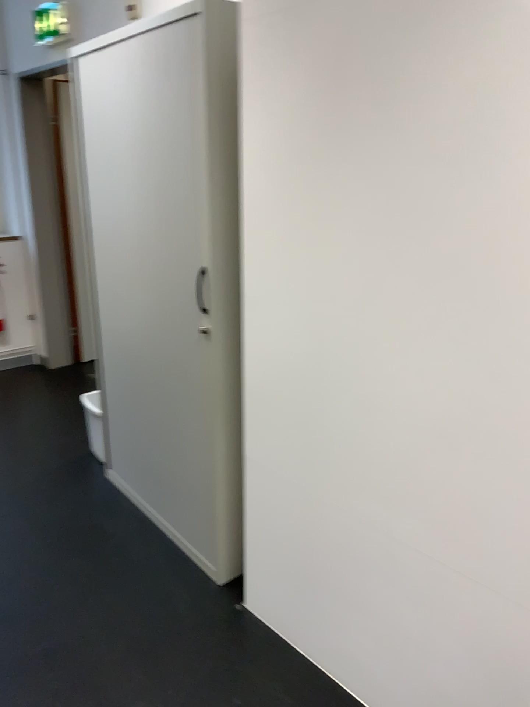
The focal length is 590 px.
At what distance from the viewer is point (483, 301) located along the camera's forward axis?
1160 millimetres

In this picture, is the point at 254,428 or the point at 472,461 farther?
the point at 254,428

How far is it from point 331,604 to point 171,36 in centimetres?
173

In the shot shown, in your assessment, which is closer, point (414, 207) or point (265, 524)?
point (414, 207)

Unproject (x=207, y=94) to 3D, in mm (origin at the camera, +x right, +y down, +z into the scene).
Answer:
(-164, -724, 1689)

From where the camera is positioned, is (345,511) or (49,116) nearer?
(345,511)

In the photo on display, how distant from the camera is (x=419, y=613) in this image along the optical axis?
144 centimetres

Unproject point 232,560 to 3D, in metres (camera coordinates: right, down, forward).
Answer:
(-0.11, 0.76, 2.07)

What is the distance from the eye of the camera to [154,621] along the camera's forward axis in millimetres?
1962

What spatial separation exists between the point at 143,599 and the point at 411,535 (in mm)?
1100

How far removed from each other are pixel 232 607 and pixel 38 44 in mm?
3182

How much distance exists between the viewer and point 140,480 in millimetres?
2498

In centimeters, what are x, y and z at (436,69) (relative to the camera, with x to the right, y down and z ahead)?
(34, -54, 114)

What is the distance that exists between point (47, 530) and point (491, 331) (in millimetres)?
2027

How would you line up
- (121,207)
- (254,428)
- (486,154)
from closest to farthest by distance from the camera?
1. (486,154)
2. (254,428)
3. (121,207)

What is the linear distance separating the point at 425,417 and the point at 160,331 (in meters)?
1.09

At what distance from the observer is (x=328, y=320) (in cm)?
148

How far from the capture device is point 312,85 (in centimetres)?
138

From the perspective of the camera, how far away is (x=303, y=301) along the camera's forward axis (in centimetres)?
153

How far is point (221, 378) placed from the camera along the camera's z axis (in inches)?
75.7

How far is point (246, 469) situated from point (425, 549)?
65 cm

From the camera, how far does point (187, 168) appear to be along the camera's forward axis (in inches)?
70.7

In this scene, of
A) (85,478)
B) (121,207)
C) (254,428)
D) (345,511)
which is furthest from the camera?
(85,478)
